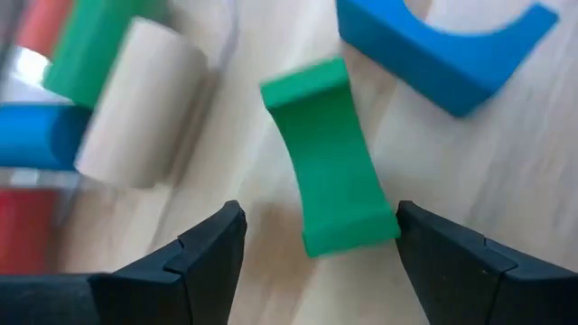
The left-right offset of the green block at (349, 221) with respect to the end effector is 0.7 centimeters to the right.
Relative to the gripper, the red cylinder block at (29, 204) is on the left.
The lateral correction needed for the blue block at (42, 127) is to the left.
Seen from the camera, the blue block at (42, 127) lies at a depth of 11.3 centimeters.
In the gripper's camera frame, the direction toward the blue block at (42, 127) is up.
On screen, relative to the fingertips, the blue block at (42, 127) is higher.
